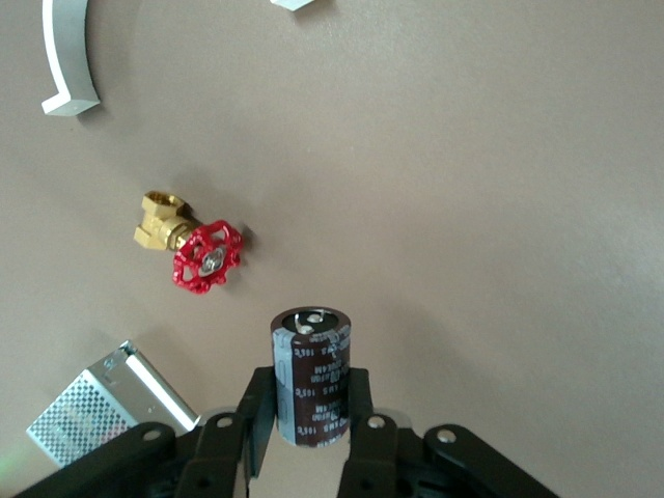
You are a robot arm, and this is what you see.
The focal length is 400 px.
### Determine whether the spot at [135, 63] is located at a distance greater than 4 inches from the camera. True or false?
True.

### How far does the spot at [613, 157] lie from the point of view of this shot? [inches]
Roughly 8.3 inches from the viewpoint.

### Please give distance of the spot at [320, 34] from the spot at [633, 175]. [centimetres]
18.8 centimetres or so.

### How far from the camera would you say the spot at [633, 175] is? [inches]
About 8.3 inches.

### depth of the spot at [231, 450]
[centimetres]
About 10.2 centimetres.

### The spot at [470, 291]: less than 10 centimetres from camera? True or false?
False.

